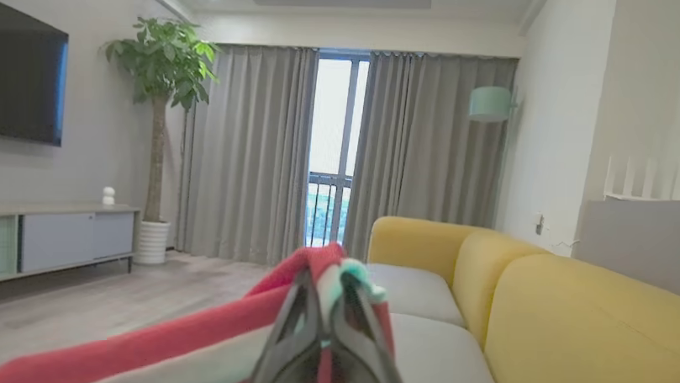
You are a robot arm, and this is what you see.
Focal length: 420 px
Which of the point at column 271, row 182 and the yellow sofa near column 624, row 348 is the camera farther from?
The point at column 271, row 182
What depth does the camera see the point at column 516, row 176 at?
2.94 m
Of the point at column 180, row 62 and the point at column 54, row 216, is the latter farther from the camera? (yes/no)
No
Is the point at column 635, row 140 nearer the camera than the point at column 533, row 154, or is it the reverse?
The point at column 635, row 140
how far apart the yellow sofa near column 624, row 348 and the point at column 533, row 154
2.14 m
What is the depth value of the point at column 84, row 135?
2.87 m
